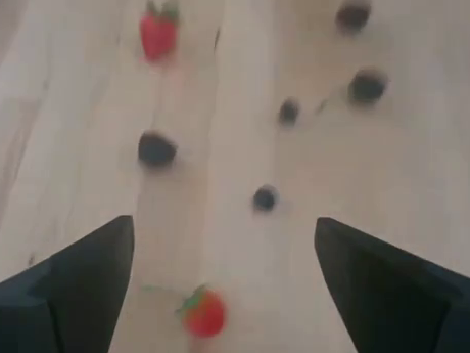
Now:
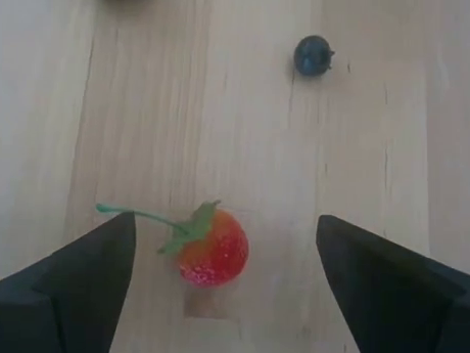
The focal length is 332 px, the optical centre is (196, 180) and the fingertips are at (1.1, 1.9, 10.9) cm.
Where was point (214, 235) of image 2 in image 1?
[205, 306]
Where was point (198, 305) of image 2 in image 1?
[199, 349]
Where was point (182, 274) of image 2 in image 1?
[186, 328]
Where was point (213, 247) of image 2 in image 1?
[204, 312]
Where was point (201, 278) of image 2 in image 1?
[197, 331]
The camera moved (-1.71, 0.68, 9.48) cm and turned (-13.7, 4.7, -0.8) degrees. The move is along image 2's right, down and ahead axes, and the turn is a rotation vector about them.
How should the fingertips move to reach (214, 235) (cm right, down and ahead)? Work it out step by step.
Match in image 1: (205, 306)
Lens distortion: small
Corrected for the turn = (205, 306) rotated by (13.7, -4.7, 0.8) degrees = (177, 221)
Shift in x = 177 − 214 = -37 px
Pixels from centre = 177 − 196 = -19 px
Depth = (focal length × move right − pixels from centre × move ahead) ÷ shift = (332 × (-1.71) − (-19) × 9.48) ÷ (-37) = (-567.72 − (-180.12)) ÷ (-37) = -387.6 ÷ (-37) = 10.5 cm
Right of the camera = (x − centre x) × depth ÷ focal length = (214 − 196) × 10.5 ÷ 332 = 0.6 cm
Down from the camera = (y − centre y) × depth ÷ focal length = (235 − 180) × 10.5 ÷ 332 = 1.7 cm
From the fingertips = (right, down, depth) − fingertips = (0.6, 1.7, 10.5) − (1.1, 1.9, 10.9) = (-0.5, -0.2, -0.4) cm
Between the fingers? yes
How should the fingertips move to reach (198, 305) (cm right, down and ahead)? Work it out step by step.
Match in image 1: (199, 349)
Lens distortion: small
Corrected for the turn = (199, 349) rotated by (13.7, -4.7, 0.8) degrees = (171, 258)
Shift in y = 258 − 305 = -47 px
Pixels from centre = 258 − 180 = 78 px
Depth = (focal length × move down − pixels from centre × move ahead) ÷ shift = (332 × 0.68 − 78 × 9.48) ÷ (-47) = (225.76 − 739.44) ÷ (-47) = -513.68 ÷ (-47) = 10.9 cm
Right of the camera = (x − centre x) × depth ÷ focal length = (198 − 196) × 10.9 ÷ 332 = 0.1 cm
Down from the camera = (y − centre y) × depth ÷ focal length = (305 − 180) × 10.9 ÷ 332 = 4.1 cm
From the fingertips = (right, down, depth) − fingertips = (0.1, 4.1, 10.9) − (1.1, 1.9, 10.9) = (-1.0, 2.2, 0.0) cm
Between the fingers? no
